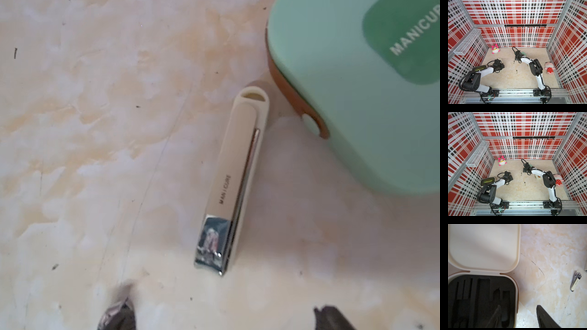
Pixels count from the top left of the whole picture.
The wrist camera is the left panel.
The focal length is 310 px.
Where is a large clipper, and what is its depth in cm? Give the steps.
Pixel: (231, 181)
Opposite edges: (210, 269), (256, 86)
Apparent span = sqrt((256 - 210)^2 + (269 - 86)^2) = 189 px
True span ≈ 9.1 cm
Depth = focal length * true span / apparent span = 310 * 9.1 / 189 = 14.9 cm
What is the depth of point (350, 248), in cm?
14.9
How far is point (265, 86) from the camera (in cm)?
17.0
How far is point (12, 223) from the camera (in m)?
0.18
